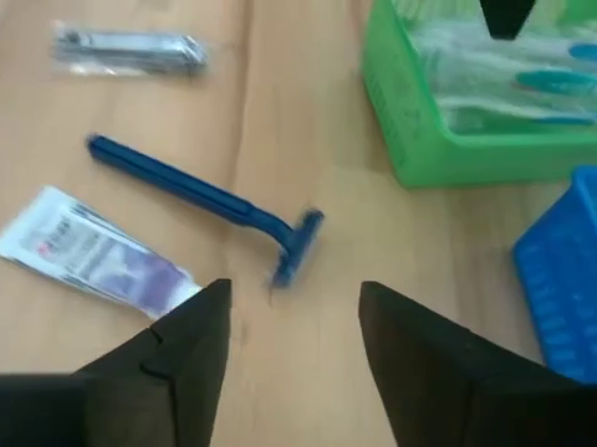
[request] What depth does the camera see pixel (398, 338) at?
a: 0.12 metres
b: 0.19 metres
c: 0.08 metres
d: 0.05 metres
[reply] c: 0.08 metres
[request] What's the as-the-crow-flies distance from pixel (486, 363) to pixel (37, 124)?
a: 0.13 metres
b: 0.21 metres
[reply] b: 0.21 metres
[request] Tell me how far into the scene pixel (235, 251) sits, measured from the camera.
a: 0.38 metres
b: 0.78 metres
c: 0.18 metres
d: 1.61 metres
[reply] c: 0.18 metres
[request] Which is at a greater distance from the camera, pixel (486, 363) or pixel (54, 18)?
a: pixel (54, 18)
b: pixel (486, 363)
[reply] a: pixel (54, 18)
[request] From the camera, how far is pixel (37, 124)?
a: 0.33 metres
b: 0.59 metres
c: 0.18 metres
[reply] c: 0.18 metres
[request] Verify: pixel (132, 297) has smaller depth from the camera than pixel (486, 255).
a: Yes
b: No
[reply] a: Yes
